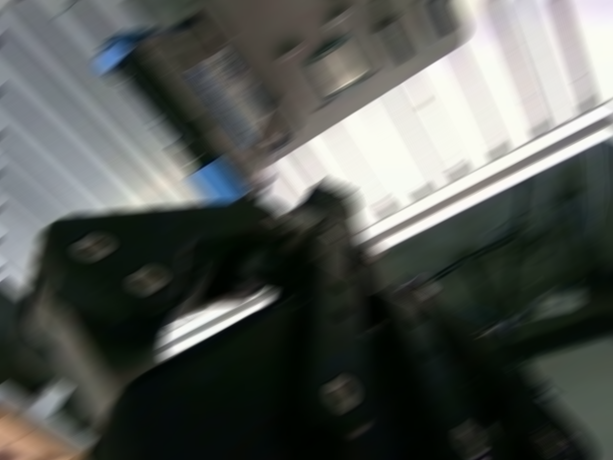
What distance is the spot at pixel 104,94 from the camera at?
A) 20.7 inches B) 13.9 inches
B

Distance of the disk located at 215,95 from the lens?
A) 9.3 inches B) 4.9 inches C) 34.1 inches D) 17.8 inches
A

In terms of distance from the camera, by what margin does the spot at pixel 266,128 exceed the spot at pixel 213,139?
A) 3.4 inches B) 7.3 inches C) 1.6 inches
A

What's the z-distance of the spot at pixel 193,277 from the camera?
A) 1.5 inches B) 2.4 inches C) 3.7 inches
C

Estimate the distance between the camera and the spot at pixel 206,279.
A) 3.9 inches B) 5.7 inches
A

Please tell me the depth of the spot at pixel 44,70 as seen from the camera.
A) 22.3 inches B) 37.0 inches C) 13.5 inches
C

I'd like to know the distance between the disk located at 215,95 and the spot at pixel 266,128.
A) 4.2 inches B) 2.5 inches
B

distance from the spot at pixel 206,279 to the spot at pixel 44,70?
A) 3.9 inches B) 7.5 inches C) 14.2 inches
C

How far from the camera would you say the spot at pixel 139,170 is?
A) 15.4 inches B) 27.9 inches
A

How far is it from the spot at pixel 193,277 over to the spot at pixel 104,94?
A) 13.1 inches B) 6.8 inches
A

